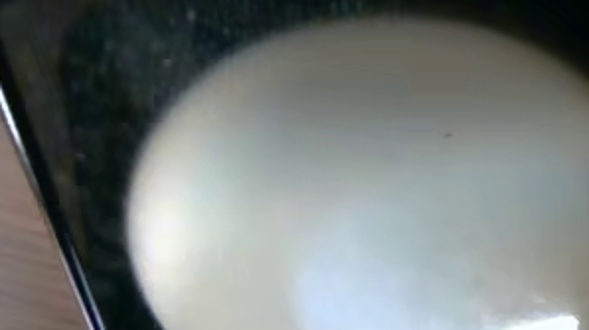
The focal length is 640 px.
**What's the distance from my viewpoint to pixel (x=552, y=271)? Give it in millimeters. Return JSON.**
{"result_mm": 65}

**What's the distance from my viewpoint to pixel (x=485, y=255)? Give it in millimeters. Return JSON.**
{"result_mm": 65}

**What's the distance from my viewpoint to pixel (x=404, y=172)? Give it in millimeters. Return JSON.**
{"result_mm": 63}

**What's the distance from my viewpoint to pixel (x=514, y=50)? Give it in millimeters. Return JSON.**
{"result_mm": 57}

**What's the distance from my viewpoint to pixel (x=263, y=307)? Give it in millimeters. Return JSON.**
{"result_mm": 72}

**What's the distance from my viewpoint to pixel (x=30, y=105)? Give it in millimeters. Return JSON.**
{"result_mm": 69}

